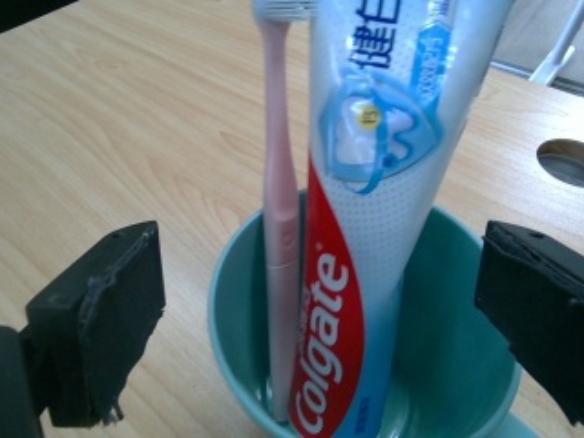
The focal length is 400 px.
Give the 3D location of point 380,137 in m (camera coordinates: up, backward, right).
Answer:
(0.020, -0.098, 0.022)

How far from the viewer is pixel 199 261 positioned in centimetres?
23.9

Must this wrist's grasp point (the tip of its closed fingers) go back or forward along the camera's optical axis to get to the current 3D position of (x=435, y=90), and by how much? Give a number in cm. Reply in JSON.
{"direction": "back", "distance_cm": 1.7}

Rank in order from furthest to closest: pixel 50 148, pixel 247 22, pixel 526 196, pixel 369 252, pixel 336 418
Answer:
1. pixel 247 22
2. pixel 50 148
3. pixel 526 196
4. pixel 336 418
5. pixel 369 252

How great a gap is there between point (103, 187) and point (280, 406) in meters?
0.21

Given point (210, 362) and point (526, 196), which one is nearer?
point (210, 362)

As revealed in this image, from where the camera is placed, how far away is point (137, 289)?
8.1 centimetres

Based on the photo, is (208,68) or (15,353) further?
(208,68)

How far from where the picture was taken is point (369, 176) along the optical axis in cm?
10.1

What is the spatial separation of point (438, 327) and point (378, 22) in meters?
0.11

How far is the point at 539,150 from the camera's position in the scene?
29.4 cm

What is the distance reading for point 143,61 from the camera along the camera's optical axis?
0.38 metres

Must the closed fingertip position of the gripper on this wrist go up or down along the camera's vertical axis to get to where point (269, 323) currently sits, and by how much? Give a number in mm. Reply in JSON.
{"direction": "down", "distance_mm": 32}

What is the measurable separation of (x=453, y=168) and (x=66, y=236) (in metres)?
0.27

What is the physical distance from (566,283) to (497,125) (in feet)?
0.91

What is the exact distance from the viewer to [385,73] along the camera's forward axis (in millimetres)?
96

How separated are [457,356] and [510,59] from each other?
1613 millimetres

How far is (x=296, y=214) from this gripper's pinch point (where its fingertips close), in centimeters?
1.7

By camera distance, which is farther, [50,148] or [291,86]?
[291,86]

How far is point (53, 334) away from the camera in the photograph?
0.06 m

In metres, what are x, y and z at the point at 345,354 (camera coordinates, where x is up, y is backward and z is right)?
(-0.040, -0.117, 0.016)

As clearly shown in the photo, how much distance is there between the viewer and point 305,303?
0.398 ft

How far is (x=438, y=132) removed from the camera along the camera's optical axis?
98 mm

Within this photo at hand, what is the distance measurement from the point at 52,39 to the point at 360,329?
472 millimetres

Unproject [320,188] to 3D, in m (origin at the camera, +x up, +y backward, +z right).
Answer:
(0.008, -0.108, 0.008)

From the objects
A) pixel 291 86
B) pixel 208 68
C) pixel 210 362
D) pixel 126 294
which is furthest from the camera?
pixel 208 68

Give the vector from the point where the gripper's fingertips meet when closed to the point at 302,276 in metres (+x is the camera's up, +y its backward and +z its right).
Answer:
(-0.013, -0.025, -0.004)
